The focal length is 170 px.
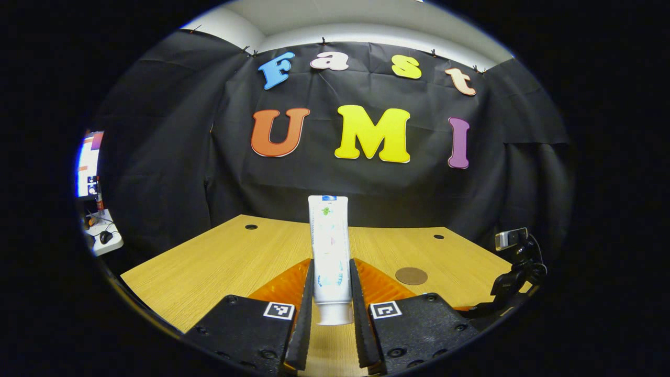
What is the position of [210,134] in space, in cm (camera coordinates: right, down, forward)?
(-65.0, -35.4, 66.0)

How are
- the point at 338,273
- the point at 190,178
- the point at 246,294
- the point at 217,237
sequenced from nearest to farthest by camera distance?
the point at 338,273 < the point at 246,294 < the point at 217,237 < the point at 190,178

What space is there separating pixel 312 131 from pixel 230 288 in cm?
72.2

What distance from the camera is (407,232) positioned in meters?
0.68

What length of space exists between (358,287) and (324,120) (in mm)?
760

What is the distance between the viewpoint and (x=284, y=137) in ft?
2.36

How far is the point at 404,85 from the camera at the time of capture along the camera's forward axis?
65.7 cm

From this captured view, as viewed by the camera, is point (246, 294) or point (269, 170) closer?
point (246, 294)

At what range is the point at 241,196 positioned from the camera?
0.74 meters

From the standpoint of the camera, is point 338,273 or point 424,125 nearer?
point 338,273

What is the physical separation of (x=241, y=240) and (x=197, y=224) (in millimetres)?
448

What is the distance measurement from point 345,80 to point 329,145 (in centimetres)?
41.9

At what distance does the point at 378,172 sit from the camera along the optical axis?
0.69 metres

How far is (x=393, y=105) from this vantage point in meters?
0.66

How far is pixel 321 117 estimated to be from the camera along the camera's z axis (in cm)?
70.4

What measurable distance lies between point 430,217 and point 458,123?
23.20 inches

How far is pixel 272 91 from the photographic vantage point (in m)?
0.70

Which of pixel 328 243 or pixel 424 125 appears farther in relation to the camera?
pixel 424 125

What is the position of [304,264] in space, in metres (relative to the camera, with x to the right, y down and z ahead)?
(-0.025, 0.070, 0.132)

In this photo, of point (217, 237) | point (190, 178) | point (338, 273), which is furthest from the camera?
point (190, 178)

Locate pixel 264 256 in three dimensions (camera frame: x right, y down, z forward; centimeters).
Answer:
(-19.1, 19.9, 40.3)

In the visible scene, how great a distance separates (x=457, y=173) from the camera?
667 millimetres

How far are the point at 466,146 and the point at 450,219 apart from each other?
1.467ft
